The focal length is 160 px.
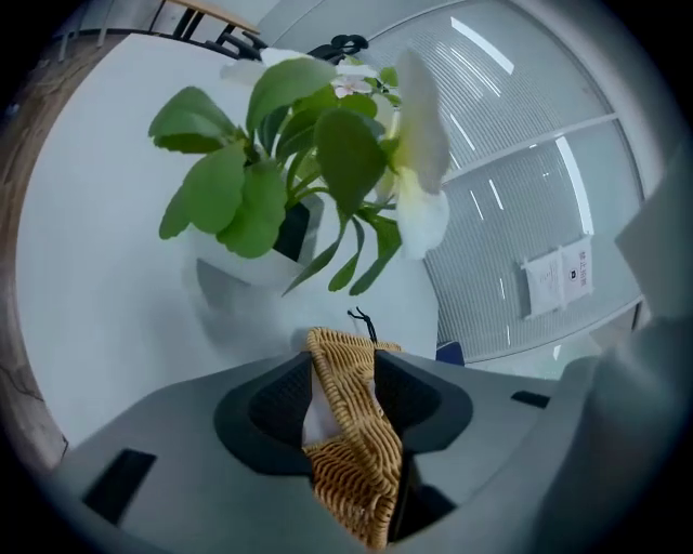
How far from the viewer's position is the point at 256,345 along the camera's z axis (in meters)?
0.109

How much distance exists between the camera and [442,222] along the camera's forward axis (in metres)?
0.052

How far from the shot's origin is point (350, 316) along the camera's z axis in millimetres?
209

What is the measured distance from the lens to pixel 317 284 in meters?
0.183

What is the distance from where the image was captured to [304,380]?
85mm

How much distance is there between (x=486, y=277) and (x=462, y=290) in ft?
0.468

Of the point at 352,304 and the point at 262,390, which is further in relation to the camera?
the point at 352,304

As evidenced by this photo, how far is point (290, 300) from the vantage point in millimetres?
148

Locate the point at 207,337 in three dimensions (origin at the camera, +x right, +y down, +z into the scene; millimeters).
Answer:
(-91, 42, 85)

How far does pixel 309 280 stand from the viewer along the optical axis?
174mm

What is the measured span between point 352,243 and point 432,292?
685 mm

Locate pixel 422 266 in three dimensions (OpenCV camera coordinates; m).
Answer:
(0.381, -0.035, 0.760)

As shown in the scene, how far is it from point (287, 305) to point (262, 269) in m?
0.058

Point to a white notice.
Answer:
(558,280)

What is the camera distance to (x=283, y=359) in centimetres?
8.1

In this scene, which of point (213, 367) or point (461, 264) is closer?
point (213, 367)

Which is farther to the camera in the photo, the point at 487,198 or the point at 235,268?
the point at 487,198

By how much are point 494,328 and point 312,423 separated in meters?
1.090
